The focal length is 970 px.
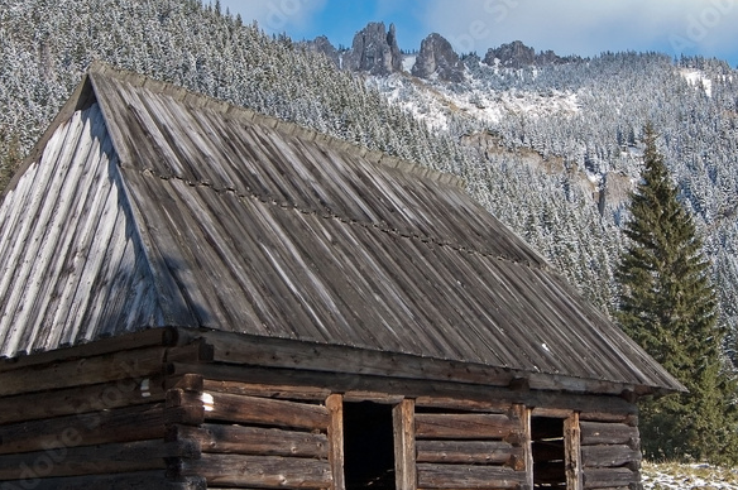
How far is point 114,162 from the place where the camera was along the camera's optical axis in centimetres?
1313

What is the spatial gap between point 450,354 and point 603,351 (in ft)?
16.6

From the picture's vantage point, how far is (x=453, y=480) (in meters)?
13.8

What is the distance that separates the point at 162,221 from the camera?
12.0 metres

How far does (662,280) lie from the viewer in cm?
3640

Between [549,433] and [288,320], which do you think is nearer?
[288,320]

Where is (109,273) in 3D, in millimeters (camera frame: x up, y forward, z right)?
(-331, 11417, -3034)

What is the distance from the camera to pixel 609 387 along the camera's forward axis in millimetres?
16710

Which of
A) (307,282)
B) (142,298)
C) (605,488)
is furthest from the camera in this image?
(605,488)

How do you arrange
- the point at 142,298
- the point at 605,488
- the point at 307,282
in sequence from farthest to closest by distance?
the point at 605,488
the point at 307,282
the point at 142,298

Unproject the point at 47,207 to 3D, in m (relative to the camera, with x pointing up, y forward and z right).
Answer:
(0.53, 13.72, -4.52)

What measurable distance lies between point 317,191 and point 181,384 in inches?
242

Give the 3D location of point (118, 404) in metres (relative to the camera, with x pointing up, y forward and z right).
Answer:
(-1.89, 11.56, -2.96)

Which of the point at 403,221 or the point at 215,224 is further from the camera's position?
the point at 403,221

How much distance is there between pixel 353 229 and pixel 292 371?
4122 mm

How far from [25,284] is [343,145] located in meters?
8.52

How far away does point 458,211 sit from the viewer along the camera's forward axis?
66.8 feet

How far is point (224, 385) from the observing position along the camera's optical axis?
36.7 ft

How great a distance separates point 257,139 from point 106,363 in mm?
6508

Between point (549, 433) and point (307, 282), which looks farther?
point (549, 433)

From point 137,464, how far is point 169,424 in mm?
813

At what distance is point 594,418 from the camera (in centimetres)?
1685

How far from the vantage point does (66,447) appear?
39.8 feet
